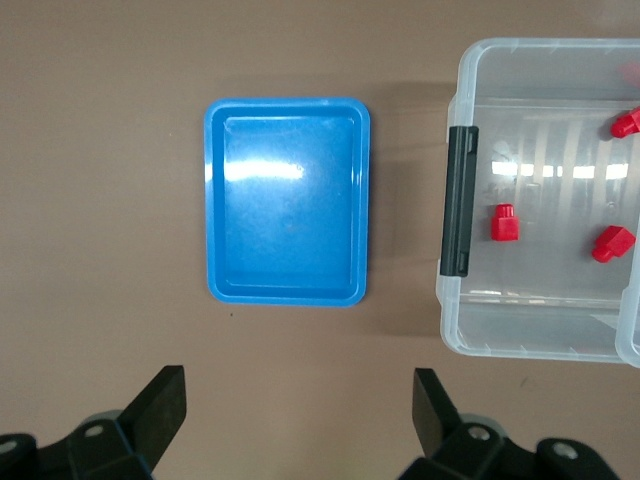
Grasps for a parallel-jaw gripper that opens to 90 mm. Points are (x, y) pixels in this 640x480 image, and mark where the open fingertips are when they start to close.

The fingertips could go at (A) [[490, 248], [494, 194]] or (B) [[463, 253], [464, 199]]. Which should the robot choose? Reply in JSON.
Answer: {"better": "A", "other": "misses"}

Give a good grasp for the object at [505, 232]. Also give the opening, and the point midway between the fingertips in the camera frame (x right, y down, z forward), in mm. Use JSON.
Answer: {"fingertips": [[487, 242], [512, 202]], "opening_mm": 73, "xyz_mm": [284, -35, 621]}

